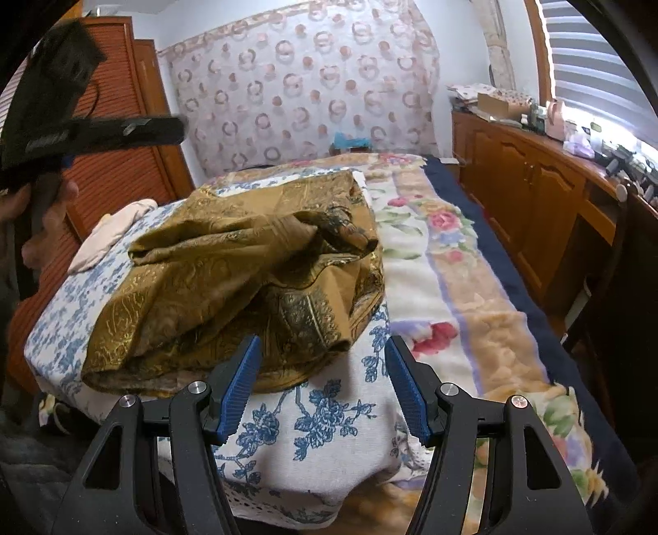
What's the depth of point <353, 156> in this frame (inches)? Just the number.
54.1
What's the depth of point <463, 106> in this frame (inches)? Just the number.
55.5
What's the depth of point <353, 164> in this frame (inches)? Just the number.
50.2
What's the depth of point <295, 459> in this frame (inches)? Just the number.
4.5
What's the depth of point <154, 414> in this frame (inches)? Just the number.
2.4
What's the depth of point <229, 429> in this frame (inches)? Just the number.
2.6
